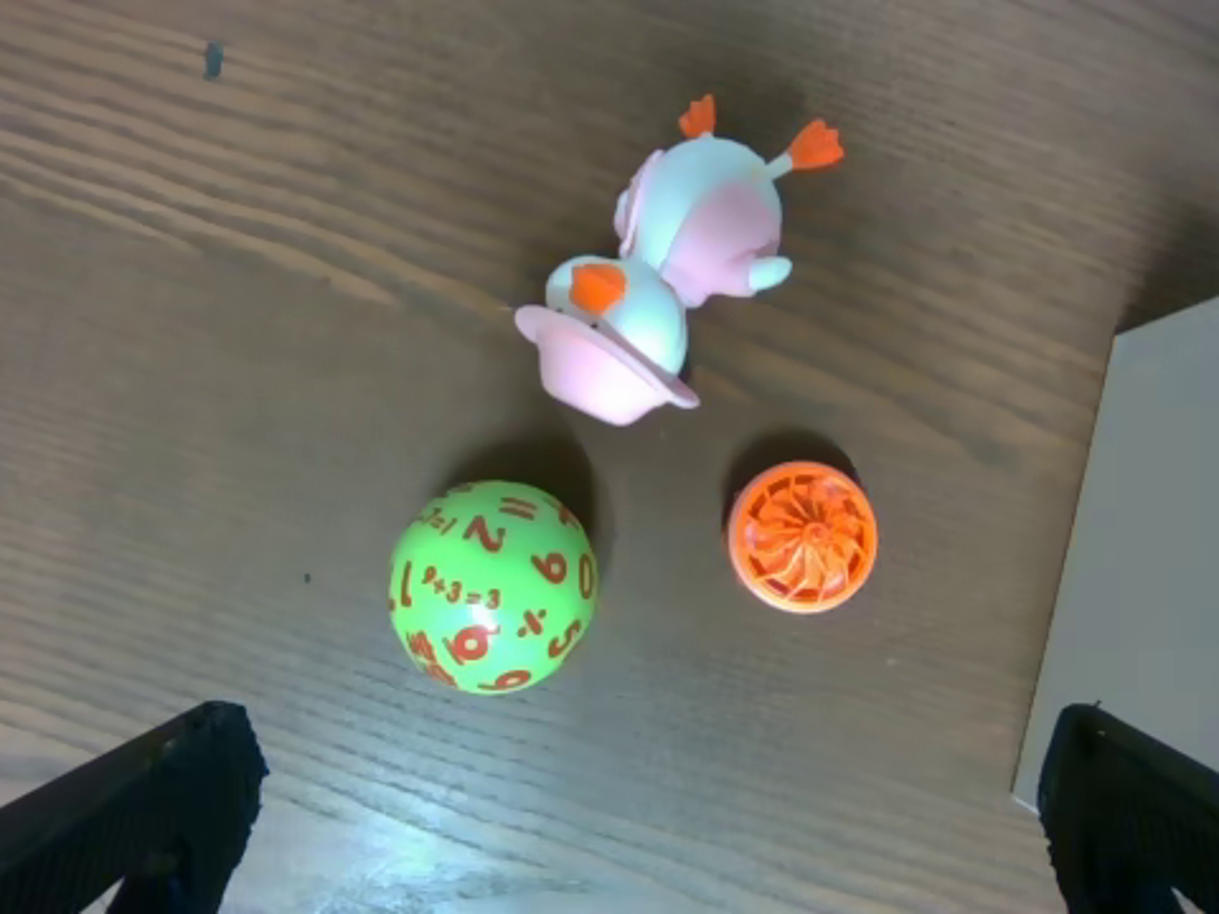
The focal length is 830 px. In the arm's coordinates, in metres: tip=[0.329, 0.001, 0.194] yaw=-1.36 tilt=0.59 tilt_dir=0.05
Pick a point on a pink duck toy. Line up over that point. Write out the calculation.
Pink duck toy: at (656, 280)
Where the gripper would land: (577, 636)
Gap right in the image ≈ 0.023 m
Gap up in the image ≈ 0.113 m
Image right, in the arm's axes = (cos(yaw), sin(yaw)) = (cos(-1.36), sin(-1.36)) = (0.209, -0.978)
Image up, in the arm's axes = (-sin(yaw), cos(yaw)) = (0.978, 0.209)
Move = gap right × image right + gap up × image up = 0.023 × (0.209, -0.978) + 0.113 × (0.978, 0.209) = (0.115, 0.001) m
Goal = tip + move = (0.329, 0.001) + (0.115, 0.001) = (0.444, 0.002) m
Length of the move = √(0.115² + 0.001²) = 0.115 m
Lined up before the move (within 0.02 m)? 0.115 ≥ 0.02, so no
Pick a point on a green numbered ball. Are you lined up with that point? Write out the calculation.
Green numbered ball: at (493, 590)
Where the gripper would land: (577, 636)
Gap right in the image ≈ -0.025 m
Gap up in the image ≈ 0.013 m
Image right, in the arm's axes = (cos(yaw), sin(yaw)) = (cos(-1.36), sin(-1.36)) = (0.209, -0.978)
Image up, in the arm's axes = (-sin(yaw), cos(yaw)) = (0.978, 0.209)
Move = gap right × image right + gap up × image up = -0.025 × (0.209, -0.978) + 0.013 × (0.978, 0.209) = (0.007, 0.027) m
Goal = tip + move = (0.329, 0.001) + (0.007, 0.027) = (0.336, 0.028) m
Length of the move = √(0.007² + 0.027²) = 0.028 m
Lined up (within 0.02 m)? 0.028 ≥ 0.02, so no
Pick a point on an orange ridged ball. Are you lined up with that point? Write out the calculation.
Orange ridged ball: at (803, 531)
Where the gripper would land: (577, 636)
Gap right in the image ≈ 0.076 m
Gap up in the image ≈ 0.033 m
Image right, in the arm's axes = (cos(yaw), sin(yaw)) = (cos(-1.36), sin(-1.36)) = (0.209, -0.978)
Image up, in the arm's axes = (-sin(yaw), cos(yaw)) = (0.978, 0.209)
Move = gap right × image right + gap up × image up = 0.076 × (0.209, -0.978) + 0.033 × (0.978, 0.209) = (0.048, -0.067) m
Goal = tip + move = (0.329, 0.001) + (0.048, -0.067) = (0.377, -0.066) m
Length of the move = √(0.048² + (-0.067)²) = 0.082 m
Lined up (within 0.02 m)? 0.082 ≥ 0.02, so no
